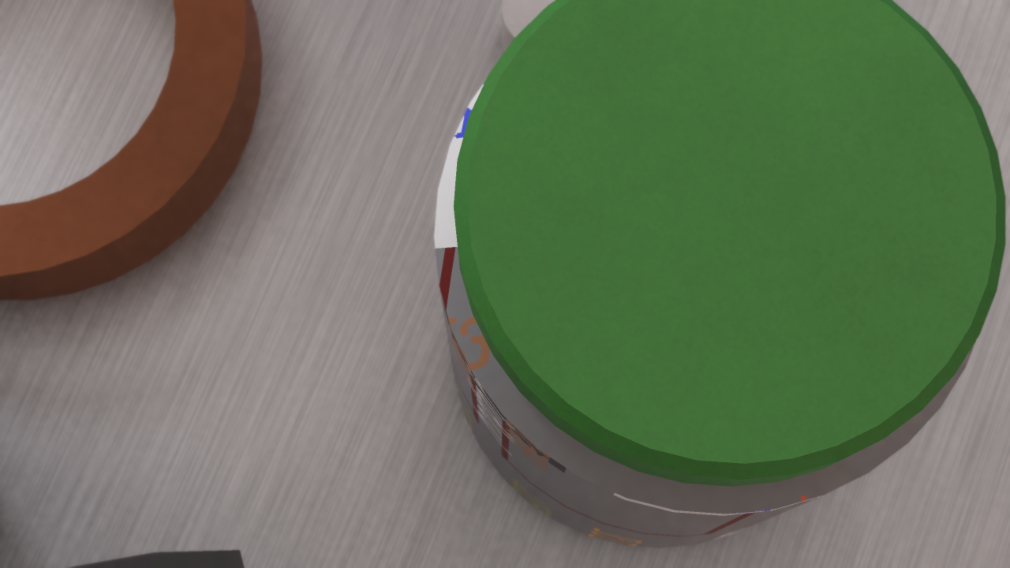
<question>Now find how far the spot at <748, 244> is from the jar at <712, 255>.</question>
<answer>~0.5 centimeters.</answer>
<question>What's the camera's distance to the jar at <712, 255>?</question>
<answer>~23.1 centimeters.</answer>
<question>Quick one: depth of the spot at <449, 318>?</question>
<answer>~24.9 centimeters.</answer>
<question>Estimate how far from the lens the spot at <589, 454> is.</question>
<answer>~24.2 centimeters.</answer>
